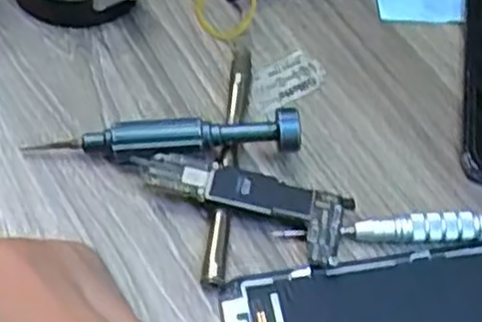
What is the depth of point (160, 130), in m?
0.282
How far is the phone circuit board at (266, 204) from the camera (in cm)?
27.7
